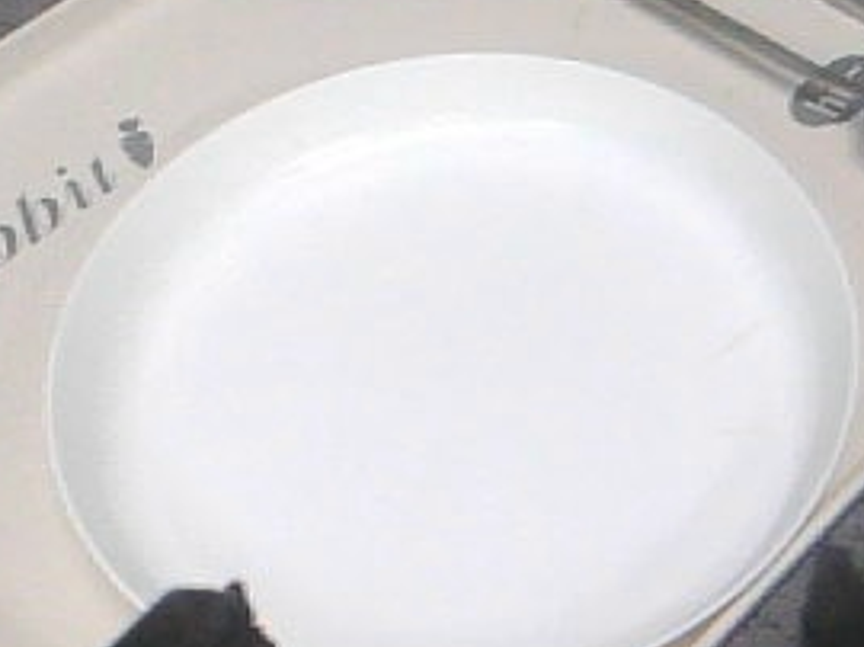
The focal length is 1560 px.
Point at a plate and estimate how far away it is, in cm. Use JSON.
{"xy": [459, 357], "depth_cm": 37.4}
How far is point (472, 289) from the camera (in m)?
0.387
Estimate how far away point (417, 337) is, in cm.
37.9
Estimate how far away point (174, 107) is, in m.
0.436
